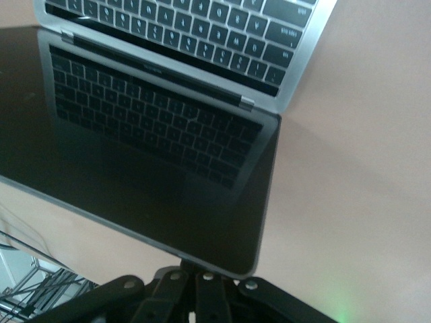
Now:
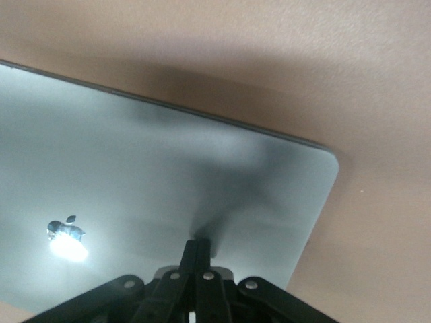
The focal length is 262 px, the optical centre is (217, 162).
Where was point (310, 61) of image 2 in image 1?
out of view
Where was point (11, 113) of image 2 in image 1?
out of view
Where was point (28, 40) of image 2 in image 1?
out of view
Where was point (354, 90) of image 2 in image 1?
out of view
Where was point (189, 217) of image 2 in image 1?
out of view
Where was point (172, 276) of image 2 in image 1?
on the gripper
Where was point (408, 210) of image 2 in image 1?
out of view
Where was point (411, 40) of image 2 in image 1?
out of view
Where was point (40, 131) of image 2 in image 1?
out of view
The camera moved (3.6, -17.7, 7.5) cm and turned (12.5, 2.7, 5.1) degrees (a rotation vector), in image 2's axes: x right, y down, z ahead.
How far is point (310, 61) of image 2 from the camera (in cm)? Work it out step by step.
In image 1: out of view, so can't triangulate
Depth by eye ≈ 12.6 cm
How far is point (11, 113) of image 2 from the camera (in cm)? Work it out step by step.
In image 1: out of view, so can't triangulate
Depth by eye ≈ 16.1 cm
